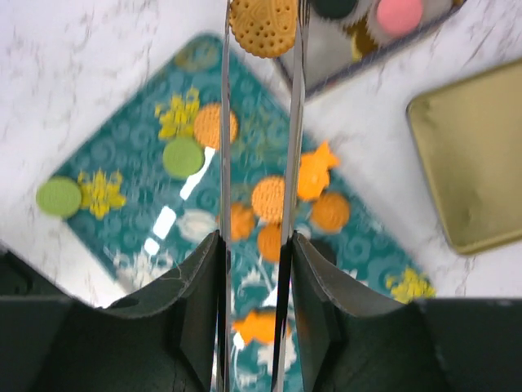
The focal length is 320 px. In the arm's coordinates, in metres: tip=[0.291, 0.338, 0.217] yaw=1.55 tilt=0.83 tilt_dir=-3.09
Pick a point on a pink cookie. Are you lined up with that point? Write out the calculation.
Pink cookie: pixel (399, 13)
Spot straight below the gripper: (273, 210)
Offset right in the picture ~ 0.127 m
Offset up in the picture ~ 0.195 m
Picture right, in the arm's axes = (cos(yaw), sin(yaw)) = (cos(1.55), sin(1.55)) = (0.021, 1.000)
Picture up, in the arm's axes = (-sin(yaw), cos(yaw)) = (-1.000, 0.021)
Move = offset right * picture right + offset up * picture up = 0.127 * (0.021, 1.000) + 0.195 * (-1.000, 0.021) = (-0.192, 0.131) m
Target = tip + move = (0.291, 0.338) + (-0.192, 0.131) = (0.099, 0.469) m
Distance to move = sqrt((-0.192)**2 + 0.131**2) = 0.232 m
Lined up (within 0.02 m)? 0.232 >= 0.02, so no
